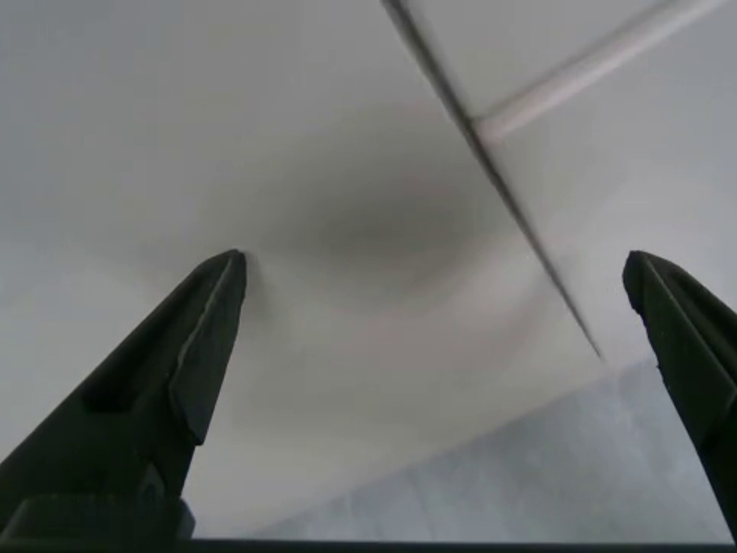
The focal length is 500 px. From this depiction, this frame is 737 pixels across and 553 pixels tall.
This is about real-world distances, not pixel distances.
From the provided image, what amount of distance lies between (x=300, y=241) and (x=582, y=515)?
1.771ft

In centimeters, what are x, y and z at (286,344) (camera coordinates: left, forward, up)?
(3.1, 19.3, -2.6)

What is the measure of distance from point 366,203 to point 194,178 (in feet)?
0.146

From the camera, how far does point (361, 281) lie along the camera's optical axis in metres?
0.171

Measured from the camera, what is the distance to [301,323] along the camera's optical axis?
18.3cm

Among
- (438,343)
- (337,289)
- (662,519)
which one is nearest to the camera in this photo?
(337,289)

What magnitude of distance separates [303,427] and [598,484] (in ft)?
1.342

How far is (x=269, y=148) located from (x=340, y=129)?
0.053ft

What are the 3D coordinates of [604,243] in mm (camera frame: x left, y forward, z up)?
(-98, 203, 14)

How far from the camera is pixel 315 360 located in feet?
0.700

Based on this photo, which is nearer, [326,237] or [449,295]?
[326,237]

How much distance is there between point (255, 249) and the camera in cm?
14.0

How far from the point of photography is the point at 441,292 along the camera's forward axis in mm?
196

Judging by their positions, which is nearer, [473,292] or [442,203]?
[442,203]

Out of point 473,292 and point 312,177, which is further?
point 473,292

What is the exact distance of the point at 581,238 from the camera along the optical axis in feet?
0.641

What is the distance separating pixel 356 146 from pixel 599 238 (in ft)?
0.415

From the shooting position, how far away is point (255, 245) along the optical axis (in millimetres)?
138

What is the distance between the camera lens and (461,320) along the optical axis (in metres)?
0.225

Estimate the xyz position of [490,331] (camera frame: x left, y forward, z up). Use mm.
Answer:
(-61, 250, -27)

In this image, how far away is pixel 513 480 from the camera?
586mm

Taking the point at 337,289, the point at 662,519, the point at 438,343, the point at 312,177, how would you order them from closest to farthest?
the point at 312,177
the point at 337,289
the point at 438,343
the point at 662,519

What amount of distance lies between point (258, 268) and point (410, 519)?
1.927 ft
